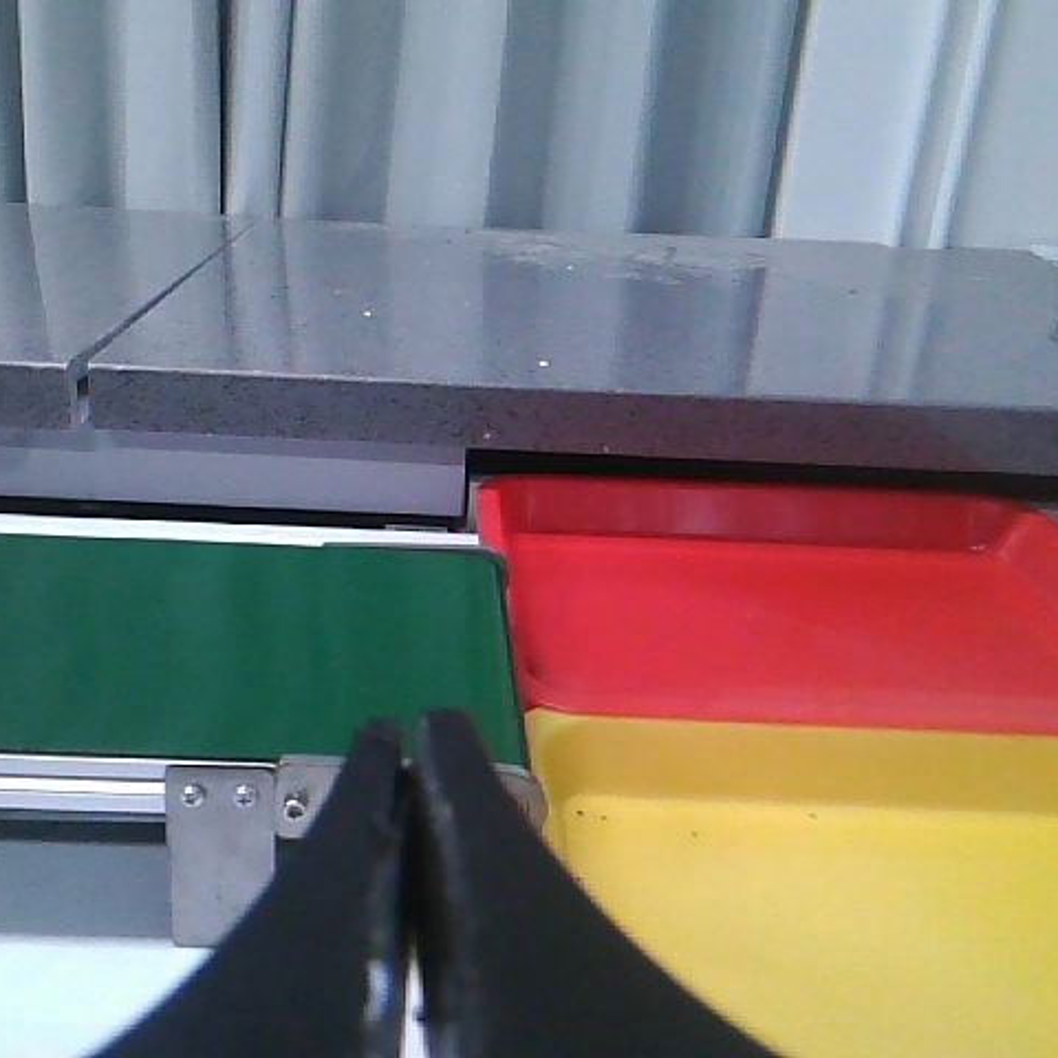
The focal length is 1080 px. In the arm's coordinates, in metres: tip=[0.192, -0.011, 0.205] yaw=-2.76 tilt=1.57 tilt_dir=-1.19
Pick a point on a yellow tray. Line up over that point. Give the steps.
Yellow tray: at (812, 884)
Spot straight below the gripper: below the image
Error right in the image ~ 0.132 m
Error up in the image ~ 0.212 m
Image right, in the arm's axes = (cos(yaw), sin(yaw)) = (cos(-2.76), sin(-2.76)) = (-0.928, -0.372)
Image up, in the arm's axes = (-sin(yaw), cos(yaw)) = (0.372, -0.928)
Move = error right * image right + error up * image up = 0.132 * (-0.928, -0.372) + 0.212 * (0.372, -0.928) = (-0.044, -0.246) m
Target = tip + move = (0.192, -0.011) + (-0.044, -0.246) = (0.148, -0.257) m
Distance to move = sqrt((-0.044)**2 + (-0.246)**2) = 0.250 m
Lined up to begin with (within 0.02 m)? 0.250 >= 0.02, so no
